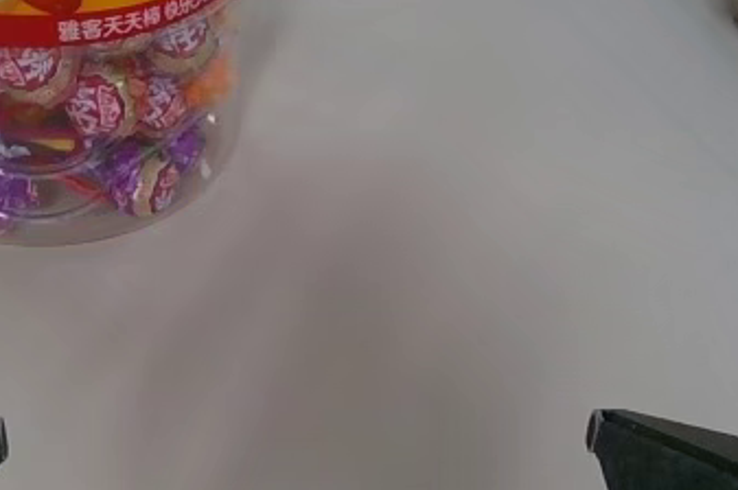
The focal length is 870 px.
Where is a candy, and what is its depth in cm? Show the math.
Pixel: (104, 106)
Opposite edges: (68, 101), (134, 101)
Apparent size = 134 - 68 = 66 px
True size ≈ 1.7 cm
Depth = focal length × true size / apparent size = 870 × 1.7 / 66 = 22.4 cm
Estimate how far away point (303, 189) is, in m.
0.27
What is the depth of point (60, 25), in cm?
18.1
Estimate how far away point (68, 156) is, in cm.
22.2
